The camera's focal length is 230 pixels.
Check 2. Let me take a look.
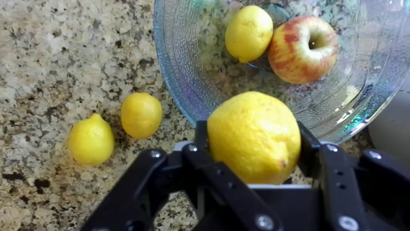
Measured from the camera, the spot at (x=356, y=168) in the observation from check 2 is 115 mm away.
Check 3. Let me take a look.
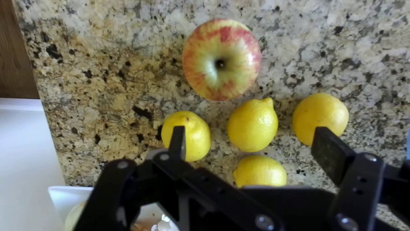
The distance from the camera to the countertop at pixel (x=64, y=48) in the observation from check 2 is 319 mm.
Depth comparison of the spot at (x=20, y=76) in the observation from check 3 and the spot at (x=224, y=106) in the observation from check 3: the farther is the spot at (x=20, y=76) in the observation from check 3.
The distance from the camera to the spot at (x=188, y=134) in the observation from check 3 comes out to 275 mm.
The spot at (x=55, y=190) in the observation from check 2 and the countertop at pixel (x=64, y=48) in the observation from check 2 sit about 224 mm from each other.
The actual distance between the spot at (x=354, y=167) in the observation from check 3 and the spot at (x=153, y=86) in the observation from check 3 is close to 258 mm.
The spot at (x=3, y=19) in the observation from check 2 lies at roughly 302 mm from the camera.
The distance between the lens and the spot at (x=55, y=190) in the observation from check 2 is 375 mm.
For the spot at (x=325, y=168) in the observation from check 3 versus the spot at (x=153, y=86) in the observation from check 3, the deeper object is the spot at (x=153, y=86) in the observation from check 3.
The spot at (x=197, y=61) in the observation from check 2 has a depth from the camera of 339 mm.
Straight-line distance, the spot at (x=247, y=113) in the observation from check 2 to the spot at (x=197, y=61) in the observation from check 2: 217 mm.
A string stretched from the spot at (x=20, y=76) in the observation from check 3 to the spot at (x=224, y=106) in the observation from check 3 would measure 1554 mm.
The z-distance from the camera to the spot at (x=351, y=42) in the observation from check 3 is 267 mm.
